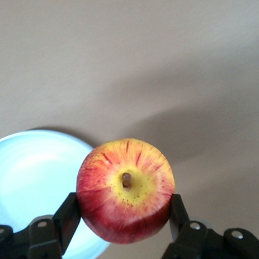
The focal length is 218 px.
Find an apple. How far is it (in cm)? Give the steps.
Location: (126, 190)
Edges: (114, 141), (138, 241)
Apparent span = sqrt((138 - 114)**2 + (241 - 141)**2) = 103 px
Real span ~ 6.6 cm
Depth = focal length * real span / apparent span = 218 * 6.6 / 103 = 14.0 cm
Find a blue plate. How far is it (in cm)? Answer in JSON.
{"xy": [8, 183], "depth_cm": 28.7}
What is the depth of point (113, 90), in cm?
28.1
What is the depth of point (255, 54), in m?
0.286
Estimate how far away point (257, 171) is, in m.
0.315
